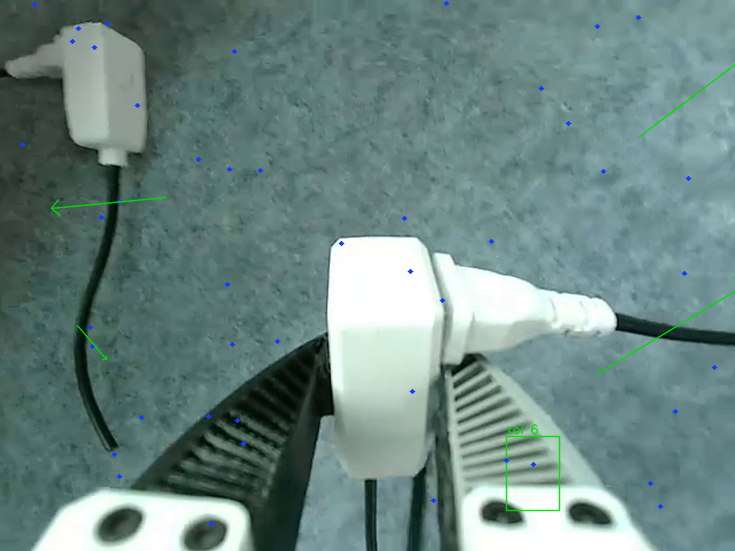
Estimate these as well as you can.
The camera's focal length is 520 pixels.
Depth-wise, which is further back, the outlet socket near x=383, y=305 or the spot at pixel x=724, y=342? the spot at pixel x=724, y=342
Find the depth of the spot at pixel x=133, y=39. approx. 242 mm
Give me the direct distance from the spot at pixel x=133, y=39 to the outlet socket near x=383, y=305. approx. 210 mm
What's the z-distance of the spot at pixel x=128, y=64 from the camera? approx. 226 mm
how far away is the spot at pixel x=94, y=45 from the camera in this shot approx. 215 mm
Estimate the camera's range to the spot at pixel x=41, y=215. approx. 255 mm
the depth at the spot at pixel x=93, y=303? approx. 244 mm
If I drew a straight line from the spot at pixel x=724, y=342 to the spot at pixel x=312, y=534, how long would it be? approx. 184 mm
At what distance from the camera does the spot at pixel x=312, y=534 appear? approx. 230 mm
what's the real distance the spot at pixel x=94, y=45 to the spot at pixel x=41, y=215 approx. 89 mm
